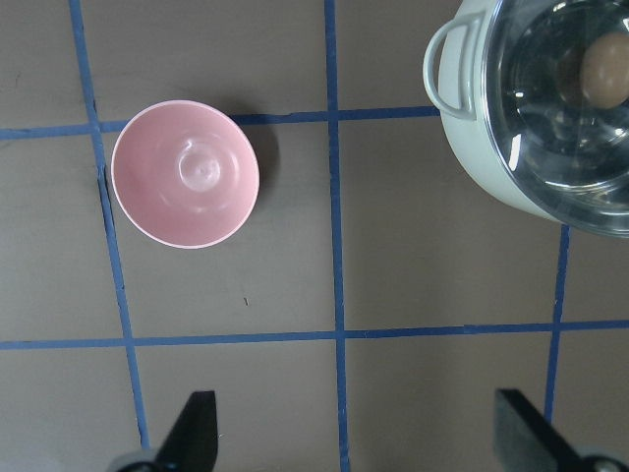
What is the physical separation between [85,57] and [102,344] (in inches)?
12.09

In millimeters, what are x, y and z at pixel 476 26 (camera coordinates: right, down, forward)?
(113, -150, 325)

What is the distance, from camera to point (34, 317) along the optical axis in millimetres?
509

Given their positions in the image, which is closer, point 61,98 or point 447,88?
point 447,88

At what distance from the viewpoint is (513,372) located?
516mm

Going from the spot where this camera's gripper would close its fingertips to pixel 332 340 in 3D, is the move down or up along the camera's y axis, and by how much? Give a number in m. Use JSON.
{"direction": "down", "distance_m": 0.060}

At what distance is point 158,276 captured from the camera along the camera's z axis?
494 millimetres

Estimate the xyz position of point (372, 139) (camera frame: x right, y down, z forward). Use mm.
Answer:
(54, -96, 453)

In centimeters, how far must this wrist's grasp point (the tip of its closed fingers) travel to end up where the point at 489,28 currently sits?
27.4

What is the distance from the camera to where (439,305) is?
1.630 ft

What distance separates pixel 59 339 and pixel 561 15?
597 millimetres

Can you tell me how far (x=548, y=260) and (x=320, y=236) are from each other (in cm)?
24.3

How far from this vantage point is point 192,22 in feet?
1.410

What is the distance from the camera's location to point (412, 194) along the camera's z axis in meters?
0.467

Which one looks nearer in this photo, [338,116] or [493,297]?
[338,116]

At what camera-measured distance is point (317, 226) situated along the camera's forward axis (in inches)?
18.77

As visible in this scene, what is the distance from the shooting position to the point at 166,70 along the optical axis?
441 mm

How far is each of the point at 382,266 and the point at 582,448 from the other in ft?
1.093

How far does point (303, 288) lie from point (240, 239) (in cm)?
8.6

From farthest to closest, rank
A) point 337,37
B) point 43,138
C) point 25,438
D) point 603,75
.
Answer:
point 25,438 > point 43,138 > point 337,37 > point 603,75

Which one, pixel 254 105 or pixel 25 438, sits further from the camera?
pixel 25 438

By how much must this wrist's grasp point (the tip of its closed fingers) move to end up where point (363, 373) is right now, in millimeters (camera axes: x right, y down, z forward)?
(39, 99, 359)

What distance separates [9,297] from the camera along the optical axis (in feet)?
1.651

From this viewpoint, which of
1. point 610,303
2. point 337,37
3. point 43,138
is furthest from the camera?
point 610,303

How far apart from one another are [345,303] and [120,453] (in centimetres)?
33.7

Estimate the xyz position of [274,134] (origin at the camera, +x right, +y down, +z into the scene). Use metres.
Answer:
(-0.044, -0.101, 0.454)

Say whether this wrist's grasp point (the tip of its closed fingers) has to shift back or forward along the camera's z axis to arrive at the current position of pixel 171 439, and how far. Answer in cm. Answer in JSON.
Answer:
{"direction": "back", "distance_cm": 4.5}
